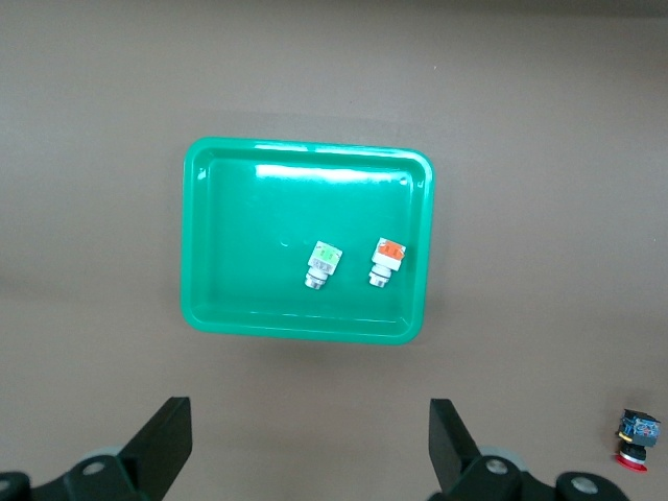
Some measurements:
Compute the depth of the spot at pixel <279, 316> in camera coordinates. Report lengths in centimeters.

The camera is 57.6 cm from the spot at pixel <279, 316>.

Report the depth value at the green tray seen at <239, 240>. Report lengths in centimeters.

It's 57.1 cm away.

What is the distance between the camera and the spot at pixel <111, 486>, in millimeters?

96 mm.

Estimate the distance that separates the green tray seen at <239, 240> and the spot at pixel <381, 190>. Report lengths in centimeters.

Somewhere around 21.1 cm.

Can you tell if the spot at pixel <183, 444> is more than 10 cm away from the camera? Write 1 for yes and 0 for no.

1

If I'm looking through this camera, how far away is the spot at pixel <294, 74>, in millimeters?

Close to 547 mm.

